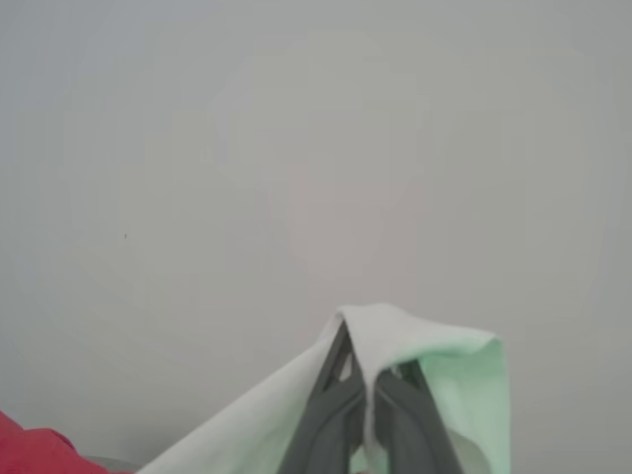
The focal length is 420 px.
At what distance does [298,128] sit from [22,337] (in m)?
0.678

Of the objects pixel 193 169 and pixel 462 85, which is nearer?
pixel 462 85

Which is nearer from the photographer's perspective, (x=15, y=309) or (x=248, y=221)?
(x=248, y=221)

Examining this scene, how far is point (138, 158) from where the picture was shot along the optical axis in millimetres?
554

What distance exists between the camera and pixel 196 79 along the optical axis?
1.593 feet

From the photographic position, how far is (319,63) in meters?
0.430

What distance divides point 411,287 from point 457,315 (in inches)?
2.47

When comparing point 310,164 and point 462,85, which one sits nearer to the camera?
point 462,85

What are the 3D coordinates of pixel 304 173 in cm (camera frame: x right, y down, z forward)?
(-1.2, -7.1, 47.8)

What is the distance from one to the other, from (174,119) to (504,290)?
424 mm

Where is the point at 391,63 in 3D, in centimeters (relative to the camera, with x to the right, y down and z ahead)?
(7.3, -16.7, 40.4)

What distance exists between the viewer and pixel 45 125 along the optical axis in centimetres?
59.0

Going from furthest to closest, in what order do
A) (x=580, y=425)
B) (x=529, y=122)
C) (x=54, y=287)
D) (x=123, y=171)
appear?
(x=54, y=287) > (x=123, y=171) > (x=580, y=425) > (x=529, y=122)

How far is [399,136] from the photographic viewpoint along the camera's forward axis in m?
0.425

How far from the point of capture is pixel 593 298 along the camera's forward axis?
1.343 feet

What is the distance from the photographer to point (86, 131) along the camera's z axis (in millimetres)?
568

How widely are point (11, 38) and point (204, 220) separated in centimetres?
32.9

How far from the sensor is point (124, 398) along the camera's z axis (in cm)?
75.9

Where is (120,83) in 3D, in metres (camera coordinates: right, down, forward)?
(-0.228, -0.180, 0.524)

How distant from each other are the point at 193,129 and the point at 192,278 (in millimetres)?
203

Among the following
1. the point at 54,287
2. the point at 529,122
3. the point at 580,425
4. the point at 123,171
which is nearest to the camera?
the point at 529,122

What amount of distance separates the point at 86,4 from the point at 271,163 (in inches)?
10.78

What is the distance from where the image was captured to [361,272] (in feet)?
1.628
